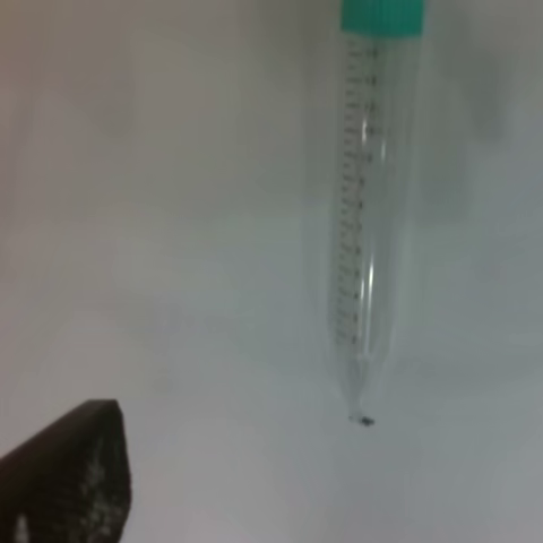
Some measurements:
[request] distance camera the test tube
In millimeters, please.
[reply] 202
[request] How far above or below the gripper's pointing line is the test tube in the wrist camera image (millimeters)? Positive means up.
[reply] 9
